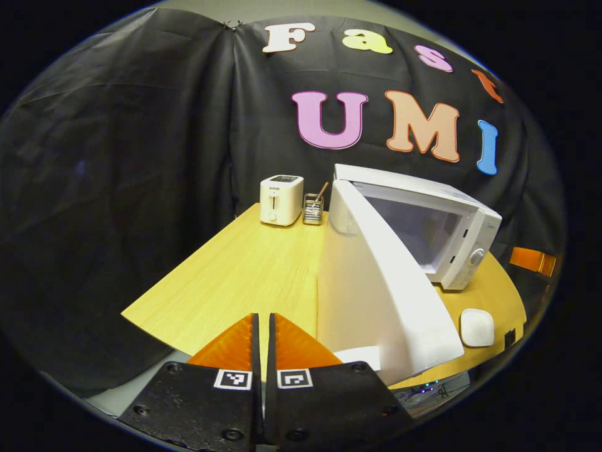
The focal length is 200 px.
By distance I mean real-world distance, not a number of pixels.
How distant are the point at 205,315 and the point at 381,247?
316mm

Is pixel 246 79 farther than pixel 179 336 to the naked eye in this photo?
Yes

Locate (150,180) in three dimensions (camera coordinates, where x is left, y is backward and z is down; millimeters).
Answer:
(443, -462, -162)

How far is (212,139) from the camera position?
731 mm

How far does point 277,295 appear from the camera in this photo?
375 millimetres

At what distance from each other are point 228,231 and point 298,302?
375 mm

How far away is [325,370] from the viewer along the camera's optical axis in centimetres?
6.3

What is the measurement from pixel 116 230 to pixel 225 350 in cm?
53.0

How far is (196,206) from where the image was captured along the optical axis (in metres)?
0.754

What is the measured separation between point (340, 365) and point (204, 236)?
894 millimetres

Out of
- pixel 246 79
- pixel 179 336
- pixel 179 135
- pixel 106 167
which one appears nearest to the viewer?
pixel 179 336

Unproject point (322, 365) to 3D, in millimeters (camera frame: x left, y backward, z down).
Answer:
(-14, -74, 74)

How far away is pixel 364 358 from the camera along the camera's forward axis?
8.4 cm

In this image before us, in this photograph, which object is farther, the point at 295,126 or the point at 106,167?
the point at 295,126

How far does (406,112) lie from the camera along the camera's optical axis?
0.587 metres

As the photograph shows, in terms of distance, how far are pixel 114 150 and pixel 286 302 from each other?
59.1 cm

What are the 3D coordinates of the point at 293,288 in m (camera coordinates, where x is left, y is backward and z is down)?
(0.013, -0.402, 0.148)

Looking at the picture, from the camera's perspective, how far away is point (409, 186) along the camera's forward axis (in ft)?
1.168

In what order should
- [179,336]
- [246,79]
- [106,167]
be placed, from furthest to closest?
[246,79] > [106,167] > [179,336]

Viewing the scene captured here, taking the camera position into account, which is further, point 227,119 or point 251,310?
point 227,119

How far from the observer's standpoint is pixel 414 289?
3.94 inches

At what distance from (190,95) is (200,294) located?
0.777 metres

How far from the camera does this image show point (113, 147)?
300 mm
